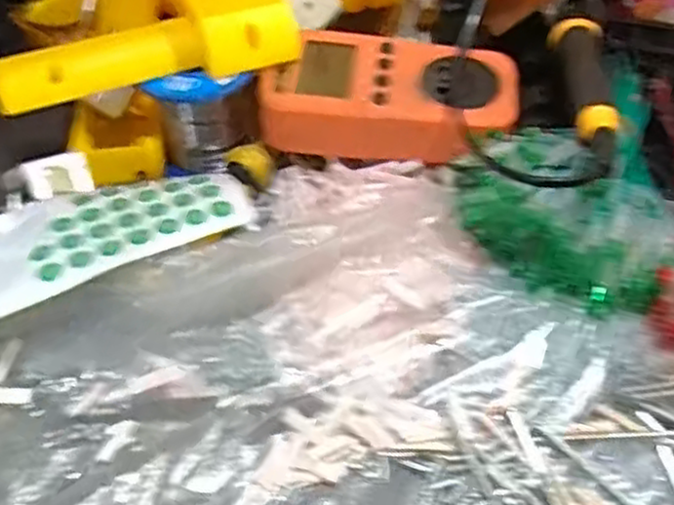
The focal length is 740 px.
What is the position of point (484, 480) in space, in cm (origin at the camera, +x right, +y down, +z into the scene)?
(6.2, 9.7, 31.1)

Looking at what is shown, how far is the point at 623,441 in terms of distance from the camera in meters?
0.318

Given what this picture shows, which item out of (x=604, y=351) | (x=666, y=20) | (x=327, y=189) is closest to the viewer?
(x=604, y=351)

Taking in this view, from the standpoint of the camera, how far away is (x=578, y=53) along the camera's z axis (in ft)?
1.209

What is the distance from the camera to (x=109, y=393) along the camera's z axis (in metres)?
0.333

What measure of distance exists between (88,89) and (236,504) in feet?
0.692

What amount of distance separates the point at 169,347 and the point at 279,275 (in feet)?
0.198

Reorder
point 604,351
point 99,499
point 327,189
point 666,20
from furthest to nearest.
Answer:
point 666,20, point 327,189, point 604,351, point 99,499

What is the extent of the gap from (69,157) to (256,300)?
11.7 centimetres

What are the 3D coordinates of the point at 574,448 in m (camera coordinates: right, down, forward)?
(0.103, 0.085, 0.317)

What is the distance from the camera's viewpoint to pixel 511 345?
339 mm

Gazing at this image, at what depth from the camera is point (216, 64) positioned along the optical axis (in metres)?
0.371

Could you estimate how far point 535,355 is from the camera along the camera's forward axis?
336 millimetres

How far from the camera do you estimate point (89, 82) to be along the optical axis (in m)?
0.369

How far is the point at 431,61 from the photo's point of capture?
0.386 metres

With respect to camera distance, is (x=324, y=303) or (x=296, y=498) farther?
(x=324, y=303)

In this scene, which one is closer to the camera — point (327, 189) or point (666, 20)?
point (327, 189)

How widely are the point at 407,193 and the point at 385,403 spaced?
0.105m

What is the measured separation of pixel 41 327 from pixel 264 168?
134 millimetres

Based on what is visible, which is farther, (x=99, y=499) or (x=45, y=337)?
(x=45, y=337)

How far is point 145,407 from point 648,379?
0.227 m

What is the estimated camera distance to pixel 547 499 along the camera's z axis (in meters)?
0.306

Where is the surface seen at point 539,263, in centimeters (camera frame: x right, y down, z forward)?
(9.8, 0.5, 35.3)
